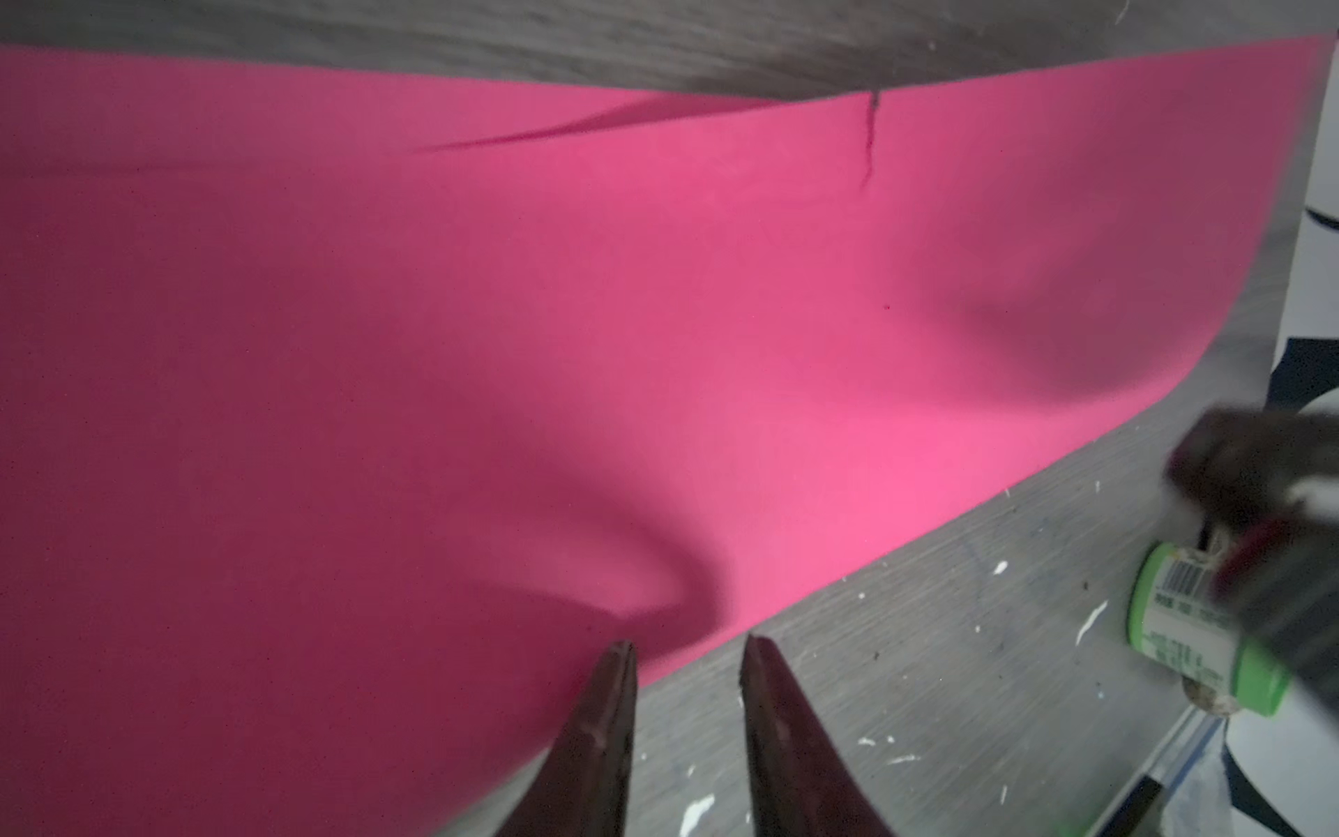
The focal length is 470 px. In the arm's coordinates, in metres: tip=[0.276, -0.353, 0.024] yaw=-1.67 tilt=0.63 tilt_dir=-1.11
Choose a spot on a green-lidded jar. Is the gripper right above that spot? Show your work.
Green-lidded jar: pixel (1183, 632)
Going straight down, the gripper lands at: (666, 650)
Offset right in the image ≈ 0.297 m
Offset up in the image ≈ -0.087 m (measured in the arm's xy plane; from this camera angle, the point appears above the landing spot)
Image right, in the arm's axes = (cos(yaw), sin(yaw)) = (cos(-1.67), sin(-1.67)) = (-0.099, -0.995)
Image up, in the arm's axes = (-sin(yaw), cos(yaw)) = (0.995, -0.099)
Move = offset right * image right + offset up * image up = 0.297 * (-0.099, -0.995) + (-0.087) * (0.995, -0.099) = (-0.116, -0.287) m
Goal = tip + move = (0.276, -0.353) + (-0.116, -0.287) = (0.160, -0.640) m
Distance to move = sqrt((-0.116)^2 + (-0.287)^2) = 0.310 m
Lined up (within 0.02 m)? 0.310 >= 0.02, so no
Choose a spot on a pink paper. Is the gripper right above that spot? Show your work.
Pink paper: pixel (429, 420)
Going straight down, the gripper lands at: (666, 650)
Offset right in the image ≈ -0.041 m
Offset up in the image ≈ 0.051 m
Image right, in the arm's axes = (cos(yaw), sin(yaw)) = (cos(-1.67), sin(-1.67)) = (-0.099, -0.995)
Image up, in the arm's axes = (-sin(yaw), cos(yaw)) = (0.995, -0.099)
Move = offset right * image right + offset up * image up = -0.041 * (-0.099, -0.995) + 0.051 * (0.995, -0.099) = (0.055, 0.036) m
Goal = tip + move = (0.276, -0.353) + (0.055, 0.036) = (0.331, -0.317) m
Distance to move = sqrt(0.055^2 + 0.036^2) = 0.066 m
Lined up (within 0.02 m)? 0.066 >= 0.02, so no
